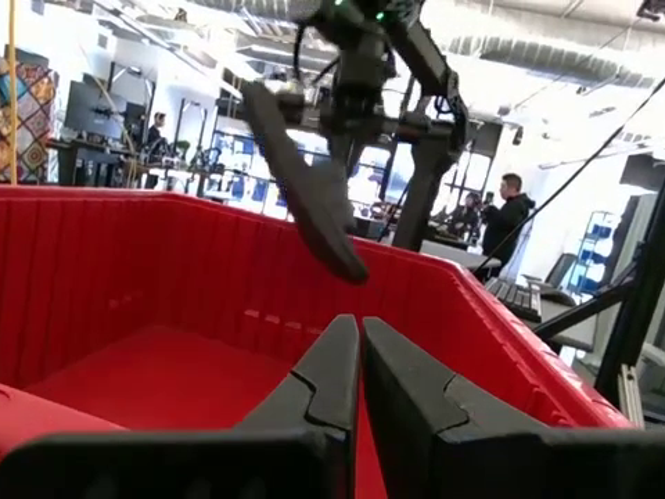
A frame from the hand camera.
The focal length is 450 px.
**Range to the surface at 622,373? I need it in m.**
0.734

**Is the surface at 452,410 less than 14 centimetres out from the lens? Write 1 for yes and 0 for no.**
1

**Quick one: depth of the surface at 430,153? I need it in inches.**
28.6

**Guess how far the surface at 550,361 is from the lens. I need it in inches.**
8.9

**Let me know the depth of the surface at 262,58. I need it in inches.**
230.8

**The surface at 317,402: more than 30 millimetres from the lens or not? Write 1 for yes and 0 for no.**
1

